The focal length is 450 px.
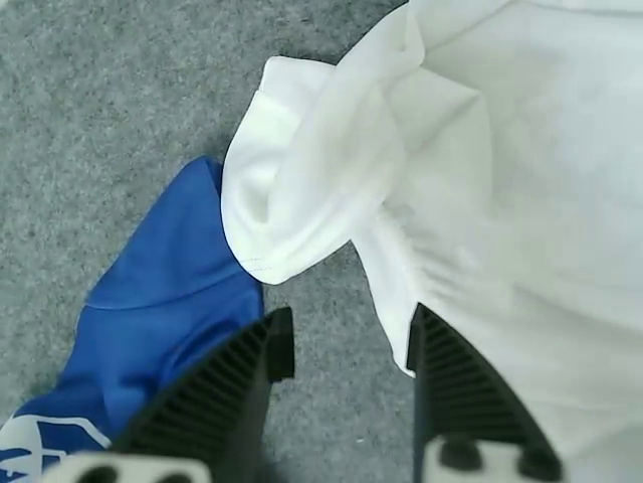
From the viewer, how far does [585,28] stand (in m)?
0.205

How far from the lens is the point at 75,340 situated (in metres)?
0.249

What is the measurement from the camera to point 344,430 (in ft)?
0.774

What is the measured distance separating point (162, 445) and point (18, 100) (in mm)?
267

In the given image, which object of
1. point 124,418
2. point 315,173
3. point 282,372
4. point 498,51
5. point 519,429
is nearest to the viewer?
point 519,429

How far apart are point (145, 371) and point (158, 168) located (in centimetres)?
10.8

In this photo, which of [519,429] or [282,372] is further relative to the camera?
[282,372]

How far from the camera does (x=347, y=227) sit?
0.636ft

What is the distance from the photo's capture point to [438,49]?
0.717 ft

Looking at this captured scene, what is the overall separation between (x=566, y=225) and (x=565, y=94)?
60 mm

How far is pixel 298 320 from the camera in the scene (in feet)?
0.783

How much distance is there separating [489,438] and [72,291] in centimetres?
25.5

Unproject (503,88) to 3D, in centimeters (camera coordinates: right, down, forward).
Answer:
(8.6, -7.2, 21.3)

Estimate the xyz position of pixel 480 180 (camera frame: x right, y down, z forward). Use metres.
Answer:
(0.076, -0.030, 0.216)

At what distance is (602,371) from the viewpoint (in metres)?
0.210

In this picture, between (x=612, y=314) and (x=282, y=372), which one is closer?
(x=282, y=372)

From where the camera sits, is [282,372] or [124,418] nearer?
[282,372]

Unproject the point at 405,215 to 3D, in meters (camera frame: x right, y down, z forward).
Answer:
(0.041, -0.013, 0.217)

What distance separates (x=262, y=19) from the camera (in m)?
0.235

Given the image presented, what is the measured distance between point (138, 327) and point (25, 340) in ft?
0.355

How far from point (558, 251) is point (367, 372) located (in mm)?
109

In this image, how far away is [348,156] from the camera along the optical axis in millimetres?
189

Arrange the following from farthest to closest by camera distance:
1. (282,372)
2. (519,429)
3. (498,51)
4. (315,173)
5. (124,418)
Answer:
(124,418) → (498,51) → (315,173) → (282,372) → (519,429)
